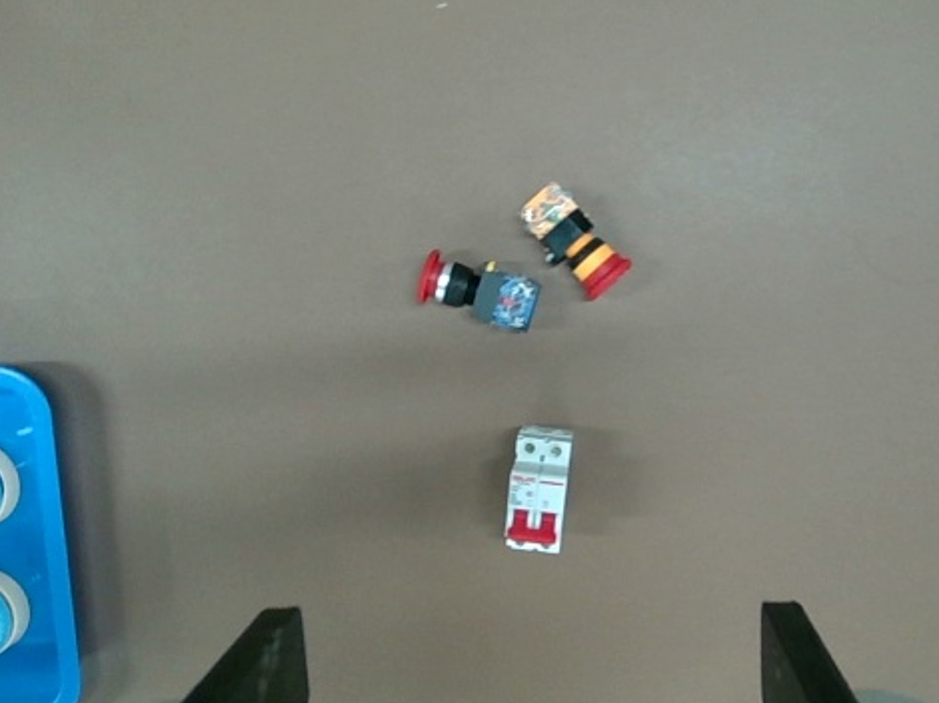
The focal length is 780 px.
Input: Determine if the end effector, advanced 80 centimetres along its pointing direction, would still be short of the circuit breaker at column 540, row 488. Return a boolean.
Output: false
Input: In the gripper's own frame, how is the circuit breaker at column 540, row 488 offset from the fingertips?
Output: left: 1.3 centimetres, down: 7.3 centimetres and forward: 31.6 centimetres
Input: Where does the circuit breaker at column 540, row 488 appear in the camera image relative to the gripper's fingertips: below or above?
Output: above
